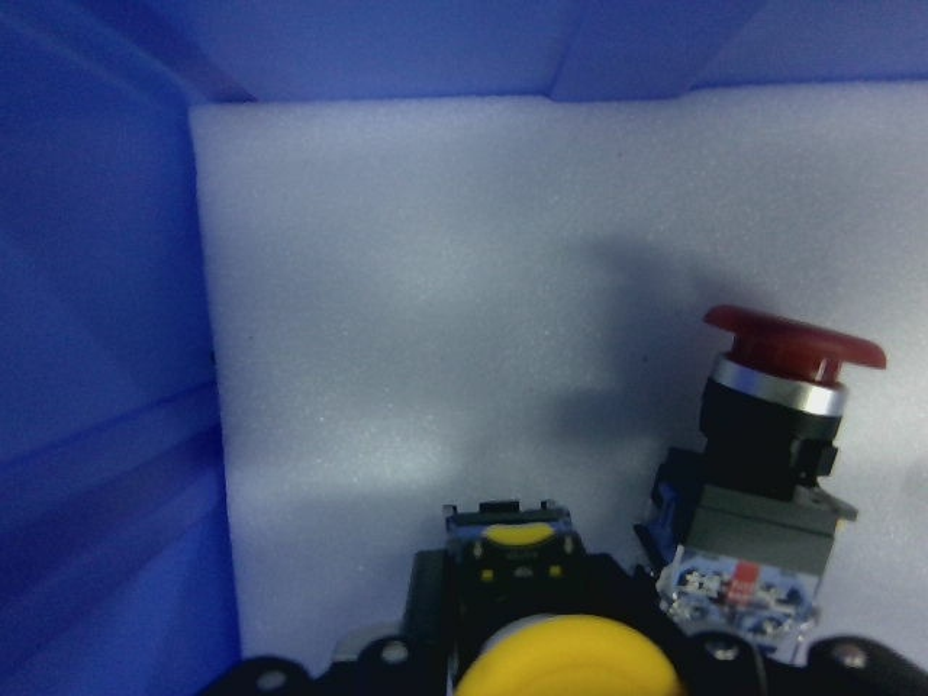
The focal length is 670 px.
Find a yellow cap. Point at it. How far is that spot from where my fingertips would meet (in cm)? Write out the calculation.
Where the fingertips would meet: at (516, 590), depth ≈ 16.0 cm
Yellow cap: at (585, 656), depth ≈ 10.3 cm
Forward = object depth - fingertip depth = 10.3 - 16.0 = -5.7 cm
Right of the fingertips ≈ 0.6 cm
Down from the fingertips ≈ -1.1 cm
Straight-line distance = sqrt(forward^2 + right^2 + down^2) = sqrt((-5.7)^2 + 0.6^2 + (-1.1)^2) = 5.8 cm
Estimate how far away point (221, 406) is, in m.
0.17
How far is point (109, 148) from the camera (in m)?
0.14
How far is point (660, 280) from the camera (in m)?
0.17
